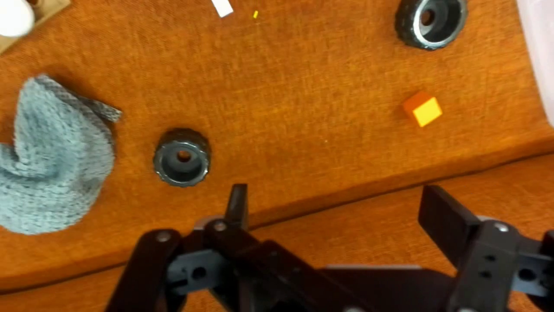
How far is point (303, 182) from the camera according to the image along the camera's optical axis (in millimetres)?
392

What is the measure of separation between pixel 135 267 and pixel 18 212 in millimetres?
285

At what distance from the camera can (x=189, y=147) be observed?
32.5cm

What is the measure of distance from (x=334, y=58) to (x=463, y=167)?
0.769ft

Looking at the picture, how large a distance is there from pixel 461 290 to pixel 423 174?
36.6 cm

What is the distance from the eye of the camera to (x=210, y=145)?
13.84 inches

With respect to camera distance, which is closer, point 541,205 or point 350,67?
point 350,67

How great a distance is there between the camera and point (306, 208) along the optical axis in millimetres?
411

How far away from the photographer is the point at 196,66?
0.313 metres

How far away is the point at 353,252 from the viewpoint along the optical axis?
1.207 feet

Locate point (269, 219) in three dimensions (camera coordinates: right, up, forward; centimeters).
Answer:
(-1.0, -8.0, 41.0)

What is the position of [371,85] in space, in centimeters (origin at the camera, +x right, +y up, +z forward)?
(10.3, 7.9, 34.8)

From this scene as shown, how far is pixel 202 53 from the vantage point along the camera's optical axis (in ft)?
1.014

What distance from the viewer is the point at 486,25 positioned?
0.337 metres

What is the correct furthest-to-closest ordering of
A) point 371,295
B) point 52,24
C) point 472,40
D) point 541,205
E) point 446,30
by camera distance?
1. point 541,205
2. point 472,40
3. point 446,30
4. point 52,24
5. point 371,295

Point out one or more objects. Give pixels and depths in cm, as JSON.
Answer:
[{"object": "orange cube", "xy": [423, 109], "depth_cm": 34.9}, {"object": "grey cloth", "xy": [56, 160], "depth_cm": 29.2}]

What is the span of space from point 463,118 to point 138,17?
37.1 centimetres

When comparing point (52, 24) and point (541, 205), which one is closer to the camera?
point (52, 24)
